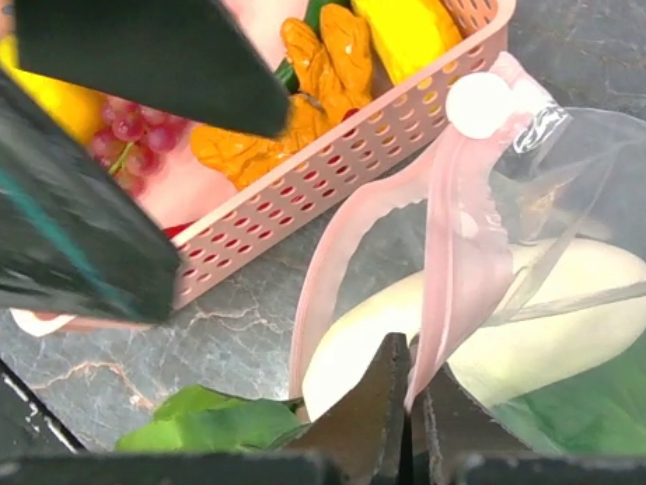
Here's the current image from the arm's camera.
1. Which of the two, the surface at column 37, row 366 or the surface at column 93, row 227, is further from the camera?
the surface at column 37, row 366
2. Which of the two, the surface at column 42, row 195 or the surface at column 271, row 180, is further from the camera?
the surface at column 271, row 180
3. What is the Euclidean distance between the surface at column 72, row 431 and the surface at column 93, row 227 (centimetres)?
35.4 cm
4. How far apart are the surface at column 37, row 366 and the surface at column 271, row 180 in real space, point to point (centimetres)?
23.1 cm
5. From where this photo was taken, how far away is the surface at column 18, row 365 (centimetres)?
42.5 cm
